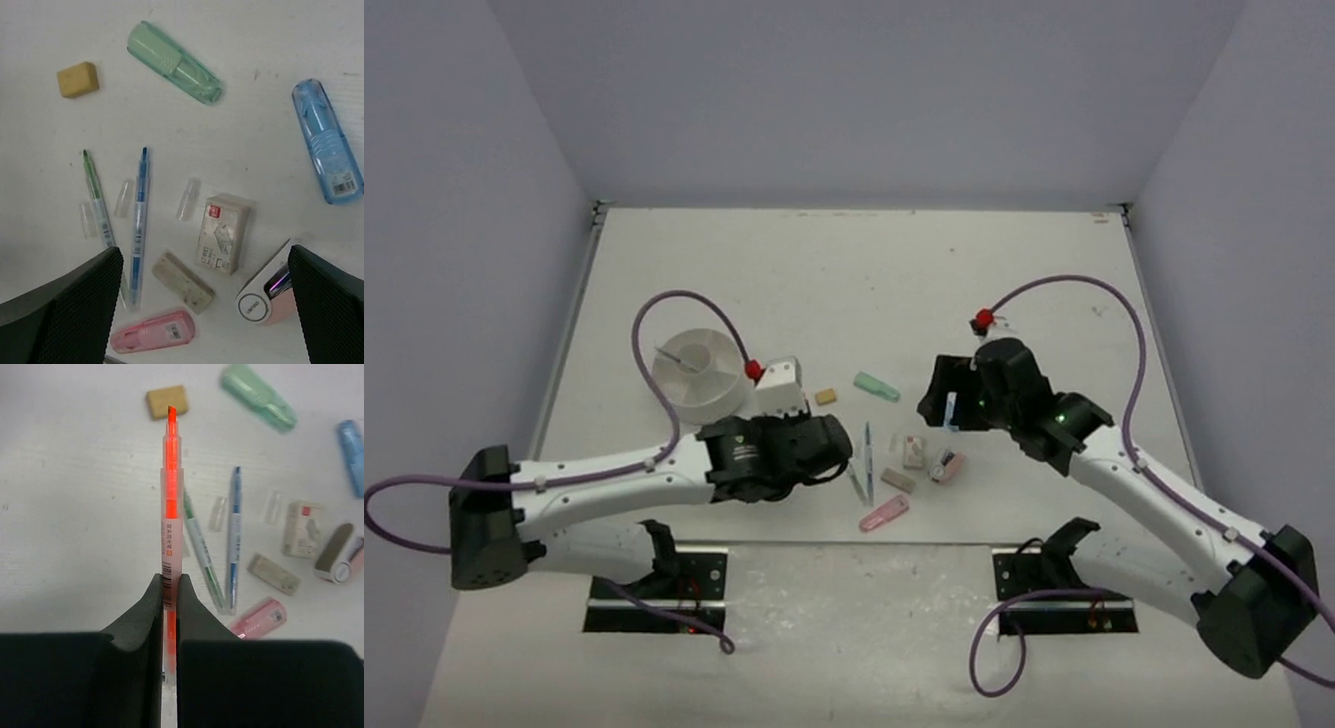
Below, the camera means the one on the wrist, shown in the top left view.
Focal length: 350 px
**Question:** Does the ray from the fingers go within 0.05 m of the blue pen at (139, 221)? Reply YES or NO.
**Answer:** NO

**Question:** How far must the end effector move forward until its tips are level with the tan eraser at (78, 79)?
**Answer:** 18.4 cm

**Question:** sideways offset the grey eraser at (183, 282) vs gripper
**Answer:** 1.9 cm left

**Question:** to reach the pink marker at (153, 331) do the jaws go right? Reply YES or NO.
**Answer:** NO

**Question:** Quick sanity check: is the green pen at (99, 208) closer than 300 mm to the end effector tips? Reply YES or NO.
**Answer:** YES

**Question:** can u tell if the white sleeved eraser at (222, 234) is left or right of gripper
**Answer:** right

